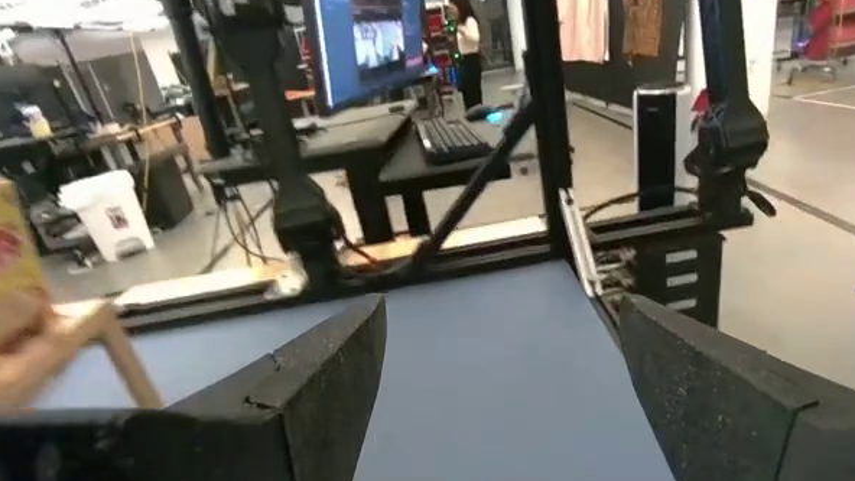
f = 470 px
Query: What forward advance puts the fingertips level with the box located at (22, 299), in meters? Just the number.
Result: 0.221
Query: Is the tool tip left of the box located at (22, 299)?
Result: no
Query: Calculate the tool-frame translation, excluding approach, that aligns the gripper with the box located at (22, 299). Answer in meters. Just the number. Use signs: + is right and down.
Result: (-0.351, 0.116)
